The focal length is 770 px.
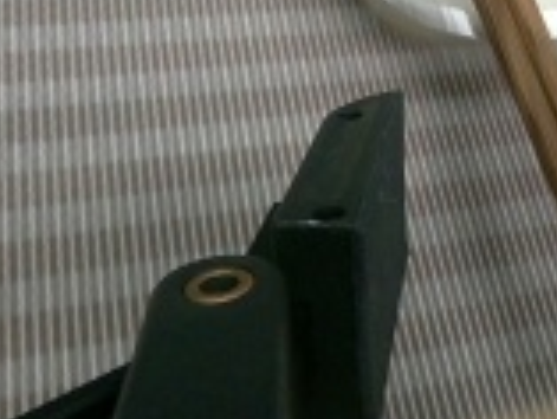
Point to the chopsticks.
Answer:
(551, 126)

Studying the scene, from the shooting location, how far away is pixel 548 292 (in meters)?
0.143

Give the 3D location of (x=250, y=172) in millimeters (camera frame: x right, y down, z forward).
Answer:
(-4, -7, 149)

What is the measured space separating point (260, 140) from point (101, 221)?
3.2cm

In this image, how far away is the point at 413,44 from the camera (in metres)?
0.163

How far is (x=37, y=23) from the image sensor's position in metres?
0.159

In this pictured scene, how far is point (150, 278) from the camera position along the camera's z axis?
14.0 cm

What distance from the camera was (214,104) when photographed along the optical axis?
6.08 inches

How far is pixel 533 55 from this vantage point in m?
0.128

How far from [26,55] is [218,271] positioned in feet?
0.315

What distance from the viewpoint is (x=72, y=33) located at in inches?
6.25

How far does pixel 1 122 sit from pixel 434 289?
0.083 m

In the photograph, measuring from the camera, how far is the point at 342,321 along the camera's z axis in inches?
3.05

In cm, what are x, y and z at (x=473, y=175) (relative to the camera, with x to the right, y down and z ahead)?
(3.9, -0.7, 15.2)
